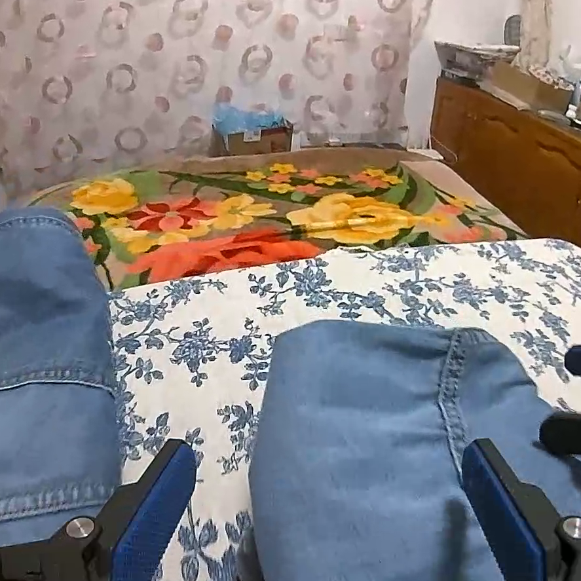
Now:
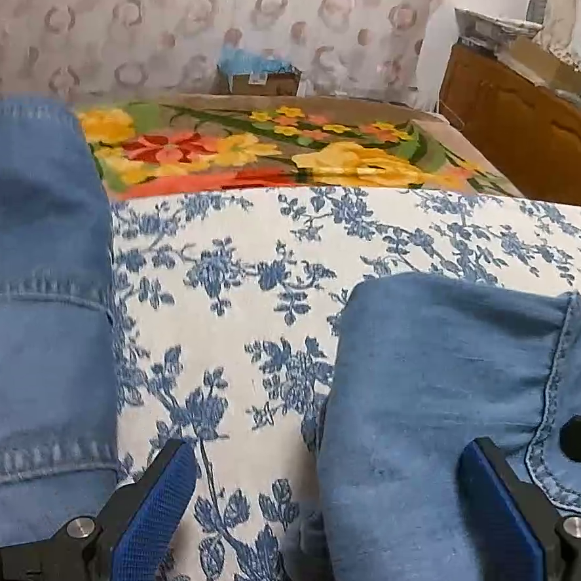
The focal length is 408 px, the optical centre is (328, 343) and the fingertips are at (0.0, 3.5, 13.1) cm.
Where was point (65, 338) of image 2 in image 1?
[77, 411]
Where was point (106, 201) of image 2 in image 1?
[106, 291]
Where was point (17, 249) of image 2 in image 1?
[34, 341]
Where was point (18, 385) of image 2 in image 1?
[44, 446]
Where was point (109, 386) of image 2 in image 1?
[114, 446]
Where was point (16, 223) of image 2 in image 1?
[31, 320]
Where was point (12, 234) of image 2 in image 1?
[29, 329]
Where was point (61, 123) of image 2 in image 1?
[61, 230]
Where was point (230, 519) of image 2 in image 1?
[204, 541]
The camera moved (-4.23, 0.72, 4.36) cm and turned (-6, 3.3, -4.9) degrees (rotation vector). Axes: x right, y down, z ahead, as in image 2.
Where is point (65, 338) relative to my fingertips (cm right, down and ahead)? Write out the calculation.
In image 1: (77, 411)
Lens distortion: too large to triangulate
Depth by eye ≈ 13.2 cm
Right of the camera ≈ -10.0 cm
Down from the camera ≈ -0.2 cm
Offset = (right, down, depth) - fingertips = (-10.0, -0.2, 13.2) - (0.0, 3.5, 13.1) = (-10.0, -3.7, 0.1) cm
Between the fingers? no
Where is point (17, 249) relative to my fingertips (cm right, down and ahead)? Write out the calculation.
In image 1: (34, 341)
Lens distortion: too large to triangulate
Depth by eye ≈ 14.3 cm
Right of the camera ≈ -14.3 cm
Down from the camera ≈ -4.3 cm
Offset = (right, down, depth) - fingertips = (-14.3, -4.3, 14.3) - (0.0, 3.5, 13.1) = (-14.3, -7.8, 1.2) cm
Between the fingers? no
